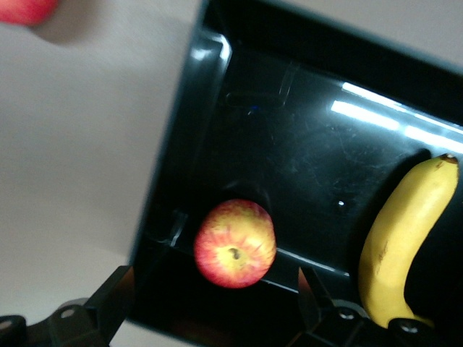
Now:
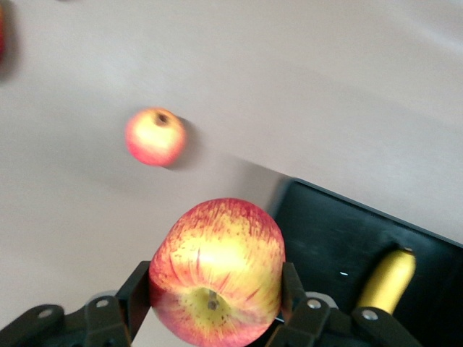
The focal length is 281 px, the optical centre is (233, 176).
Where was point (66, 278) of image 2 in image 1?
out of view
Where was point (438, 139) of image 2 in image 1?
out of view
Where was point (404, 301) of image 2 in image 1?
[437, 242]
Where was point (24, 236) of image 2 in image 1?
out of view
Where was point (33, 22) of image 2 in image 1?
out of view
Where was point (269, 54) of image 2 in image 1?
out of view
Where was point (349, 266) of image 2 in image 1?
[351, 190]
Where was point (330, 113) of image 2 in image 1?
out of view
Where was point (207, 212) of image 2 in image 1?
moved
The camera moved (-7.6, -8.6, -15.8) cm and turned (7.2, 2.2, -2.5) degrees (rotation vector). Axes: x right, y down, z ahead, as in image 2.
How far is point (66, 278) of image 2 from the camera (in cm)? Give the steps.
In image 1: out of view, so can't triangulate
Depth ≈ 46.7 cm
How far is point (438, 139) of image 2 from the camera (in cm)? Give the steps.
In image 1: out of view, so can't triangulate
Depth ≈ 39.6 cm
